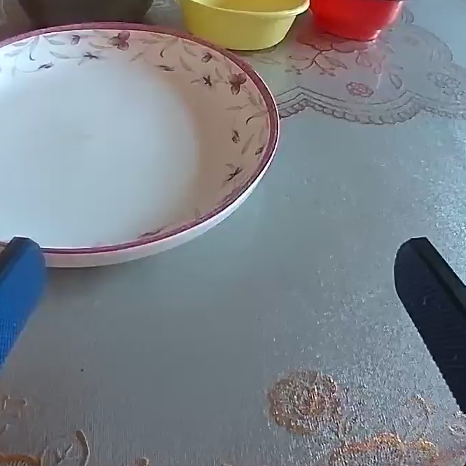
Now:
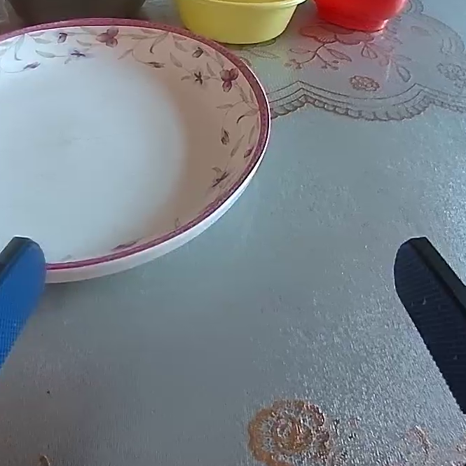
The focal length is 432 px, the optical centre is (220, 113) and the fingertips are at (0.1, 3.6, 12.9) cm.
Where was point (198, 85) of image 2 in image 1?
[208, 87]
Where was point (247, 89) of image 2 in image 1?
[255, 92]
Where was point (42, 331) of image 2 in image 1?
[73, 309]
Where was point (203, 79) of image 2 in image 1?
[212, 82]
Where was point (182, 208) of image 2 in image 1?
[200, 200]
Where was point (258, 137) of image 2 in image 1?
[268, 137]
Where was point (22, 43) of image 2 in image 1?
[36, 43]
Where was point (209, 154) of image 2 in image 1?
[222, 152]
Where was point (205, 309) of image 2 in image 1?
[224, 290]
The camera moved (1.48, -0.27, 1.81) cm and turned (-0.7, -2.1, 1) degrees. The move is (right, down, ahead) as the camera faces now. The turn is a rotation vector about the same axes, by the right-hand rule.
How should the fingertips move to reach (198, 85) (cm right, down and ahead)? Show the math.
In image 1: (208, 87)
Lens distortion: small
Corrected for the turn = (208, 87) rotated by (0.7, 2.1, -1) degrees = (223, 82)
Disparity in x = 223 - 198 = 25 px
Pixels from centre = 223 - 220 = 3 px
Depth = (focal length * move right - pixels from centre * move ahead) / disparity = (432 * 1.48 - 3 * 1.81) / 25 = (639.36 - 5.43) / 25 = 633.93 / 25 = 25.4 cm
Right of the camera = (x - centre x) * depth / focal length = (198 - 220) * 25.4 / 432 = -1.3 cm
Down from the camera = (y - centre y) * depth / focal length = (85 - 113) * 25.4 / 432 = -1.6 cm
From the fingertips = (right, down, depth) - fingertips = (-1.3, -1.6, 25.4) - (0.1, 3.6, 12.9) = (-1.4, -5.2, 12.5) cm
If I closed now, would that point be between the fingertips? no
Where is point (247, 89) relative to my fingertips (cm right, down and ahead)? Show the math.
In image 1: (255, 92)
Lens distortion: small
Corrected for the turn = (255, 92) rotated by (0.7, 2.1, -1) degrees = (271, 86)
Disparity in x = 271 - 247 = 24 px
Pixels from centre = 271 - 220 = 51 px
Depth = (focal length * move right - pixels from centre * move ahead) / disparity = (432 * 1.48 - 51 * 1.81) / 24 = (639.36 - 92.31) / 24 = 547.05 / 24 = 22.8 cm
Right of the camera = (x - centre x) * depth / focal length = (247 - 220) * 22.8 / 432 = 1.4 cm
Down from the camera = (y - centre y) * depth / focal length = (89 - 113) * 22.8 / 432 = -1.3 cm
From the fingertips = (right, down, depth) - fingertips = (1.4, -1.3, 22.8) - (0.1, 3.6, 12.9) = (1.3, -4.9, 9.9) cm
If I closed now, would that point be between the fingertips? no
